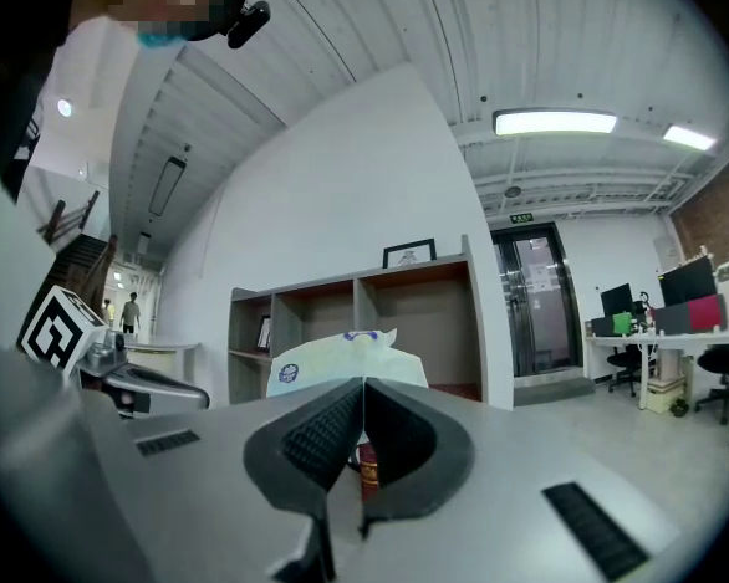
For this image, determine the depth of the point at (495, 394). Reply in plain English. -> Approximately 35.7 centimeters.
the camera and the point at (416, 270) less than 59 centimeters apart? (yes/no) -> yes
camera to the point at (198, 243) distance pls
Reply in plain English. -> Approximately 163.9 centimeters.
I want to know how far the point at (232, 241) is from the camera. Reply in plain English. -> Around 112.6 centimeters.
150 centimeters — is the point at (236, 332) closer than that to the camera? (yes/no) -> yes
Need depth of the point at (386, 151) from the camera. Reply in plain English. -> Its depth is about 65.1 centimeters.
The point at (306, 238) is how far from the camera? Reply in plain English. -> The point at (306, 238) sits about 74.5 centimeters away.
